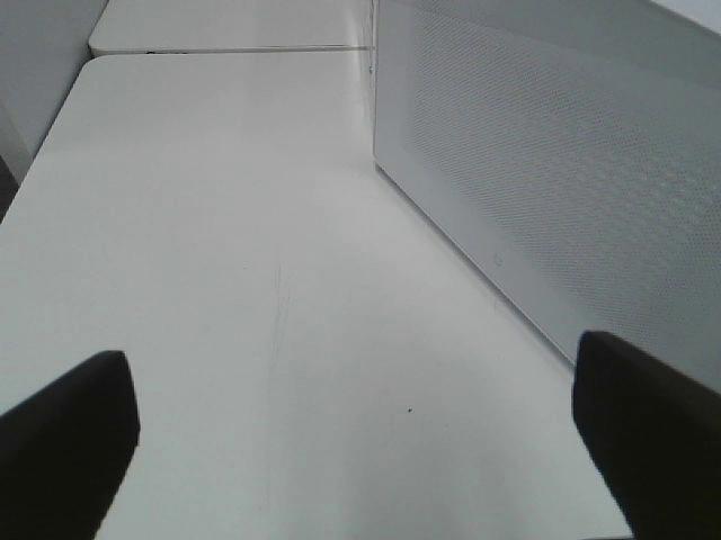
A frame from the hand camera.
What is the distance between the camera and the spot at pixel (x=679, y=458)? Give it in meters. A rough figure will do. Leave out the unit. 0.09
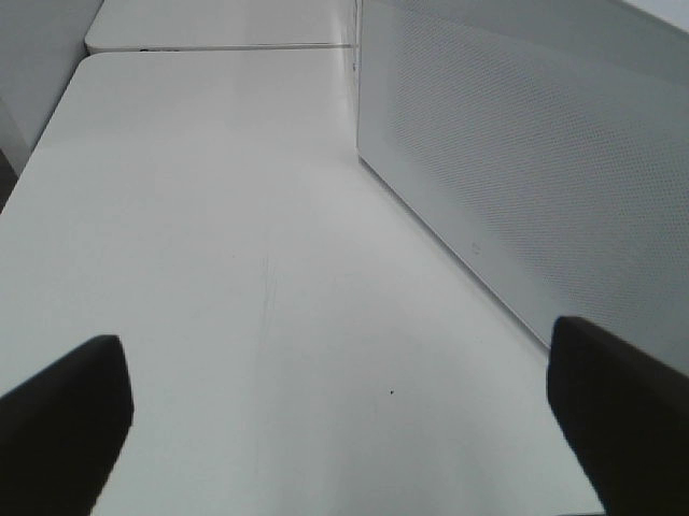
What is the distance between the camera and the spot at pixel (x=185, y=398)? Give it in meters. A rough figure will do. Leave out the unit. 0.38
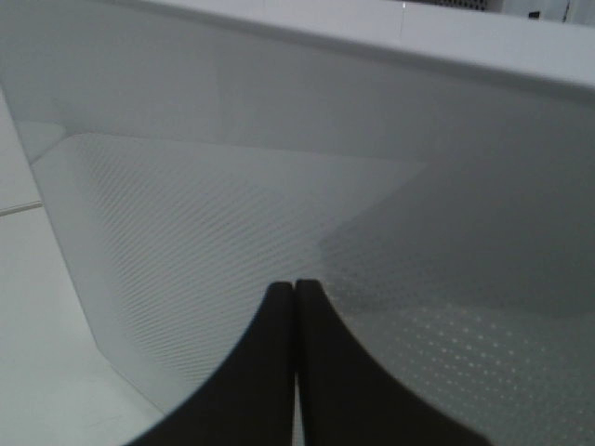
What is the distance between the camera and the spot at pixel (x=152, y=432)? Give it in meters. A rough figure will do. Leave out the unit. 0.06
